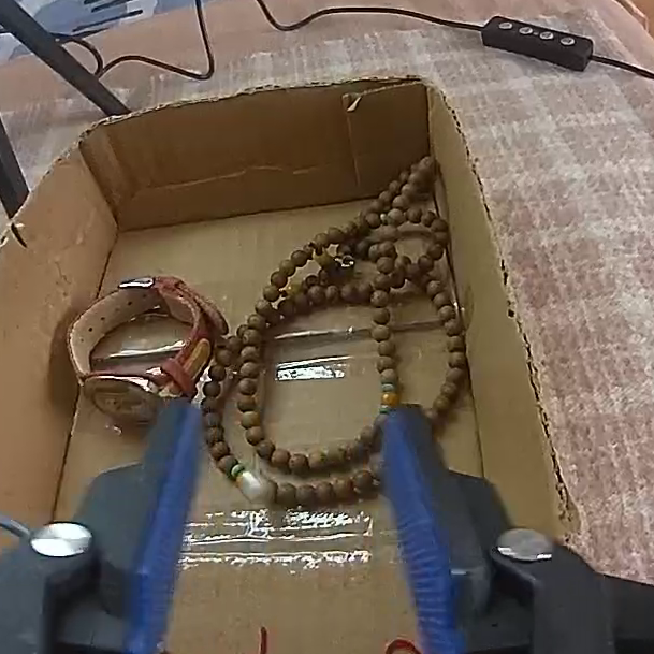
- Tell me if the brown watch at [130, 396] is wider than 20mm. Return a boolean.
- true
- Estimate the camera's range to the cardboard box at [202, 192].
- around 307mm
